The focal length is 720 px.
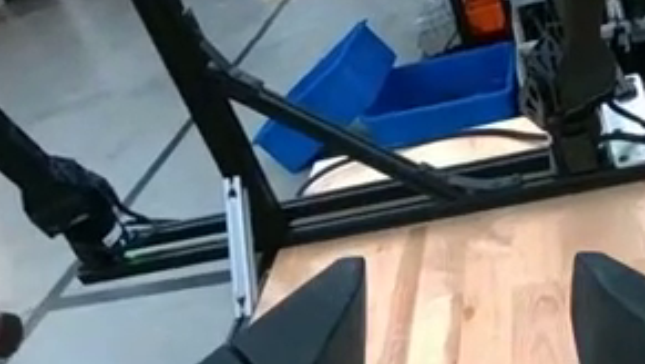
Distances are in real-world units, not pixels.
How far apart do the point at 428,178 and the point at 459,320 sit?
0.180 metres

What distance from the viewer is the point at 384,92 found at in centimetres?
272.0

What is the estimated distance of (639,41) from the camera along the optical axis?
7.386ft

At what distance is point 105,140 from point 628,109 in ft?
10.935

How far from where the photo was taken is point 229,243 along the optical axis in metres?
0.810

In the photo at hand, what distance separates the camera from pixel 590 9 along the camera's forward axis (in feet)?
1.905

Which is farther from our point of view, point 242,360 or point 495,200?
point 495,200

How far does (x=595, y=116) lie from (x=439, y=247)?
21.0cm

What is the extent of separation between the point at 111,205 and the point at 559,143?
0.557 m

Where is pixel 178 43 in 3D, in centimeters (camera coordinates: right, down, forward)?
(-14.3, -14.1, 73.6)

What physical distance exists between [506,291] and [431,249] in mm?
116

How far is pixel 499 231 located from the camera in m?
0.733

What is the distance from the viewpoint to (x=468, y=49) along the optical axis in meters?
2.822

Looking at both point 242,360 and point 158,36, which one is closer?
point 242,360

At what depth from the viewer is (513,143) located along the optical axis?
33.30 inches

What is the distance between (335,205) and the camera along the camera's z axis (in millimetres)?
871

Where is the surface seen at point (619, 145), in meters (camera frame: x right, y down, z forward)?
(0.316, -0.039, 0.727)

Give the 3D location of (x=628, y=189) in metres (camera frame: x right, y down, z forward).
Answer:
(0.317, 0.008, 0.707)

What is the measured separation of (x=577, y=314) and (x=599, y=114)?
65.9cm

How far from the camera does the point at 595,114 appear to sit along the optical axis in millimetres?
698
